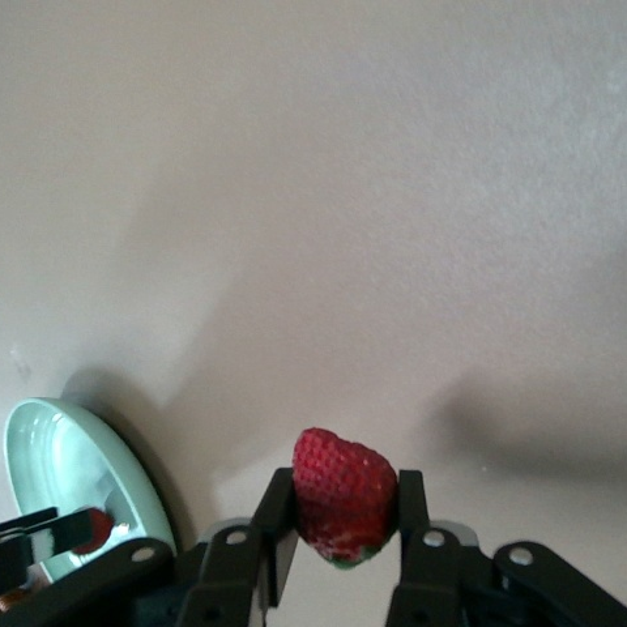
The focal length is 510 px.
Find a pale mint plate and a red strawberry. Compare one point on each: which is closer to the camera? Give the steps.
Pale mint plate: at (69, 464), depth ≈ 39.0 cm
Red strawberry: at (345, 482), depth ≈ 13.7 cm
Depths: 13.7 < 39.0
Closer: red strawberry
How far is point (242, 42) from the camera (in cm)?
21.6
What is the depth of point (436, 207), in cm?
18.3
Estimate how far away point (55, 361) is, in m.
0.394
